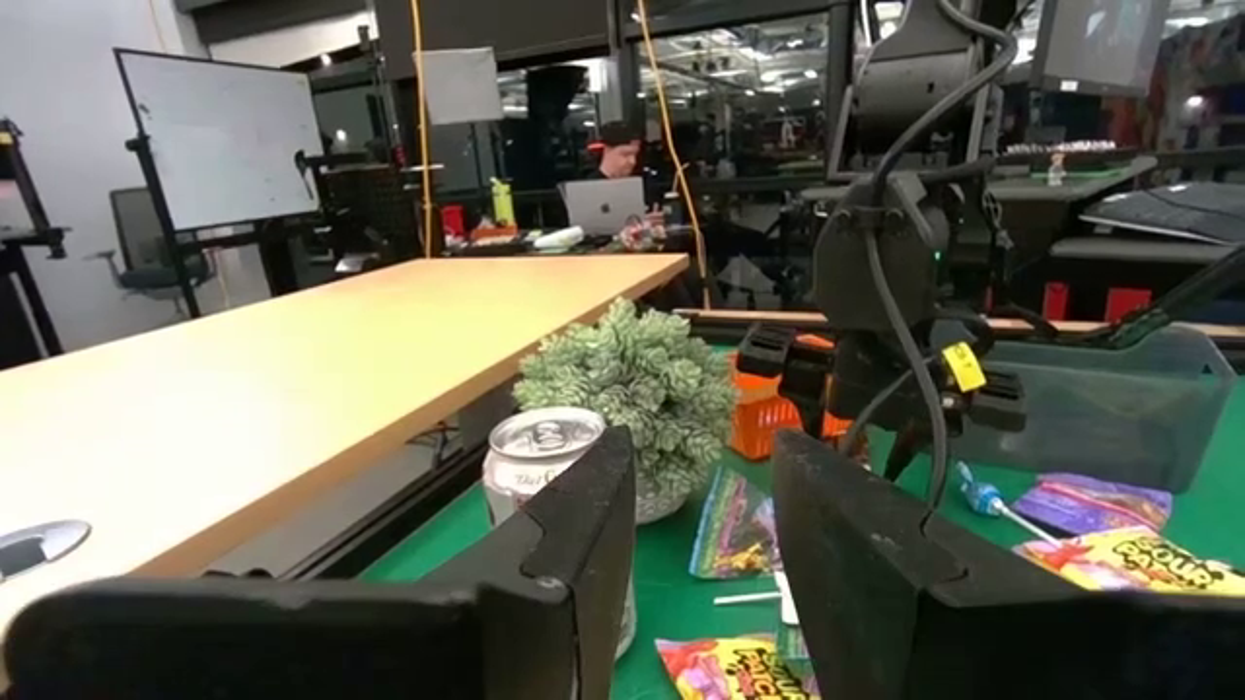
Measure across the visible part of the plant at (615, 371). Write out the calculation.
Real size ≈ 13.2 cm
Endpoints: (554, 335), (728, 438)
Size in pixels = √((728 − 554)² + (438 − 335)²) = 202 px
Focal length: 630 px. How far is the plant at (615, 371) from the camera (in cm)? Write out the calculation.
Distance from the camera = focal length × real size ÷ size in pixels = 630 × 13.2 ÷ 202 = 41.2 cm
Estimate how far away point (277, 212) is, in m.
3.329
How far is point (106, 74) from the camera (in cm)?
349.4
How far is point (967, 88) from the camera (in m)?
0.326
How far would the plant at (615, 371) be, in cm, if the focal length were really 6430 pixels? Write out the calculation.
Distance from the camera = focal length × real size ÷ size in pixels = 6430 × 13.2 ÷ 202 = 420.2 cm
